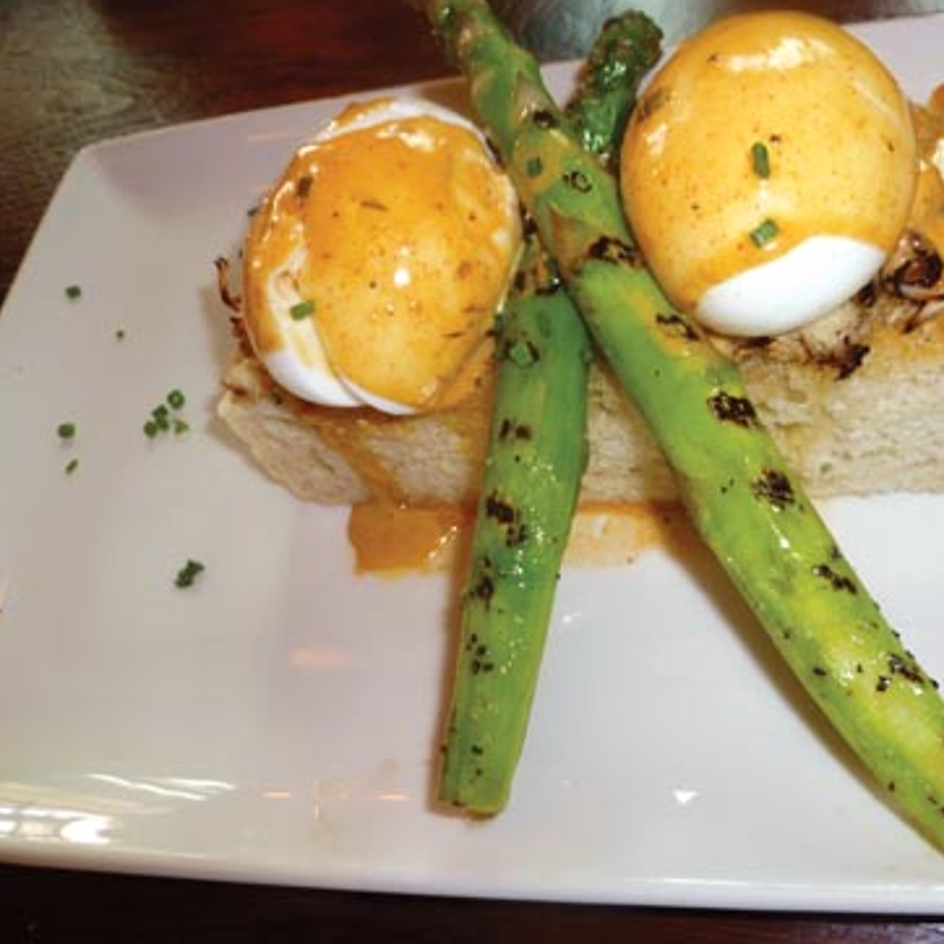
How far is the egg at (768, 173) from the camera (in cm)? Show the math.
Edges: (768, 11), (768, 337)
Actual size ≈ 5.4 cm
Apparent size = 337 - 11 = 326 px
Focal length ≈ 1060 px
Depth = focal length * actual size / apparent size = 1060 * 5.4 / 326 = 17.6 cm
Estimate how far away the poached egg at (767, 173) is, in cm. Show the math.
Edges: (763, 11), (763, 337)
Actual size ≈ 5.4 cm
Apparent size = 337 - 11 = 326 px
Depth = focal length * actual size / apparent size = 1060 * 5.4 / 326 = 17.6 cm
